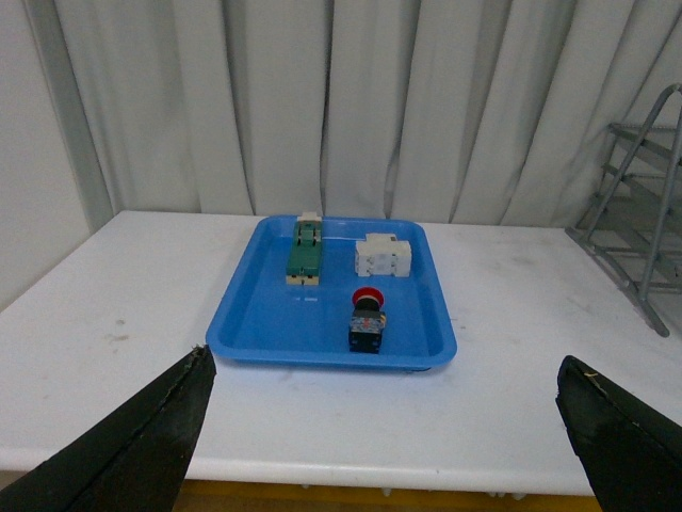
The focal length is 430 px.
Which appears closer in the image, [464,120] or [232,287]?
[232,287]

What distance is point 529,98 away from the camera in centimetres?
62.5

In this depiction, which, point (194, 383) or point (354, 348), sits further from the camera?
point (354, 348)

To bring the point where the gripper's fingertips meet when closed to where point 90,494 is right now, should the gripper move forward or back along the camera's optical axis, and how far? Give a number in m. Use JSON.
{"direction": "back", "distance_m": 0.042}

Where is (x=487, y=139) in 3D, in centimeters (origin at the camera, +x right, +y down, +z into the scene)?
(22.5, -18.9, 65.1)

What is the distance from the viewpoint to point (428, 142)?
25.79 inches

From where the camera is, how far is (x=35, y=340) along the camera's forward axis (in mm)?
475

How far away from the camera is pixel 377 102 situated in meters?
0.62

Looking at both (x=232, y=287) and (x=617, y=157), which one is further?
(x=617, y=157)

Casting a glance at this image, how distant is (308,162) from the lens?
0.68 meters

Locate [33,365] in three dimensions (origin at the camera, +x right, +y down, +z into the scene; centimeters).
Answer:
(-32.3, 10.8, 44.4)

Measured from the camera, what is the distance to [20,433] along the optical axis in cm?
37.3

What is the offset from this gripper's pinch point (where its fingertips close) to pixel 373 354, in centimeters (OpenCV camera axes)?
(2.4, 7.0, 32.3)

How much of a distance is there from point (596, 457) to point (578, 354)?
0.45m

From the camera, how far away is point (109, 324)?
50.4 cm

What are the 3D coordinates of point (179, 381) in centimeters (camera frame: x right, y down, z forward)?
(-3.2, 2.3, 8.4)

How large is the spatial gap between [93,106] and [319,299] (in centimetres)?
46.3

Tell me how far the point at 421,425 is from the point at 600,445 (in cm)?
33.2

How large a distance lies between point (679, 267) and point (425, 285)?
30.4cm

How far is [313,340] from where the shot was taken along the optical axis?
488 mm

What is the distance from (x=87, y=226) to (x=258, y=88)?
35.6cm

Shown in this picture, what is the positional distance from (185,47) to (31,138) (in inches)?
9.40

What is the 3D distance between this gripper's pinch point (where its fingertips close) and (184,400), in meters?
0.04

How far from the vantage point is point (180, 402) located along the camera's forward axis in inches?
3.25

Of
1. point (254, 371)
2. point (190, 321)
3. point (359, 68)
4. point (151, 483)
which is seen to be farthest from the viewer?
point (359, 68)

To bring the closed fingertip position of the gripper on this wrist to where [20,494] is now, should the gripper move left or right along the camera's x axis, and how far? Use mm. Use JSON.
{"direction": "left", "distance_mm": 53}

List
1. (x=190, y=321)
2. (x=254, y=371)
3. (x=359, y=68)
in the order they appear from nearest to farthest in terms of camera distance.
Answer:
(x=254, y=371)
(x=190, y=321)
(x=359, y=68)
